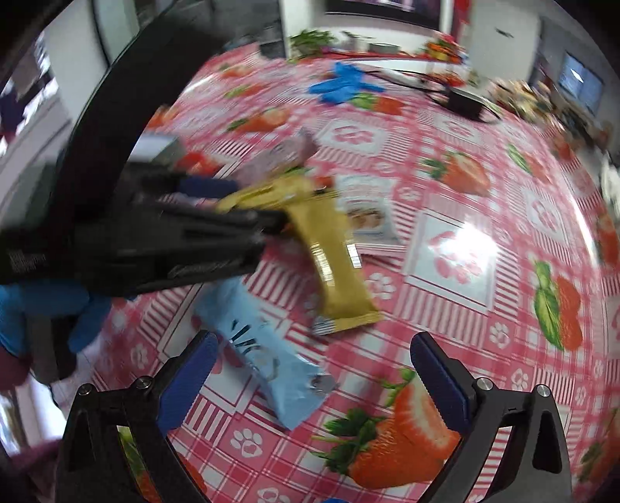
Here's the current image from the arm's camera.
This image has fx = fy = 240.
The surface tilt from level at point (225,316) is 3 deg.
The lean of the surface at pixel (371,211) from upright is 73 deg.
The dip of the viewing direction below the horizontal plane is 57 deg.
